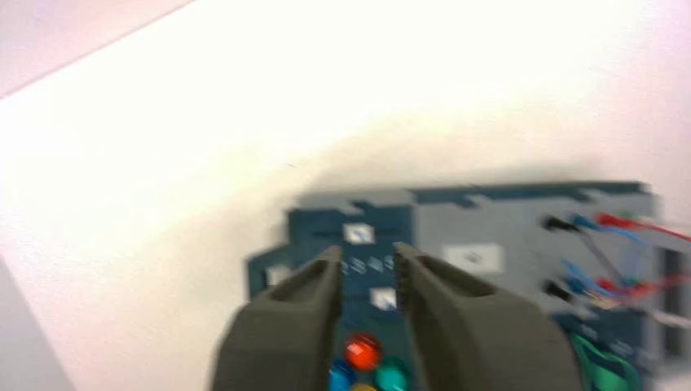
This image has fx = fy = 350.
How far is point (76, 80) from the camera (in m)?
0.387
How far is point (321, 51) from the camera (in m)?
0.383
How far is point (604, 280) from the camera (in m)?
0.305
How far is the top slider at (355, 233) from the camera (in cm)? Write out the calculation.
True size ≈ 2.6 cm
Edge pixels: (343, 233), (374, 233)
Apparent size = 374 - 343 = 31 px
Depth = focal length · true size / apparent size = 350 · 2.6 / 31 = 29.4 cm
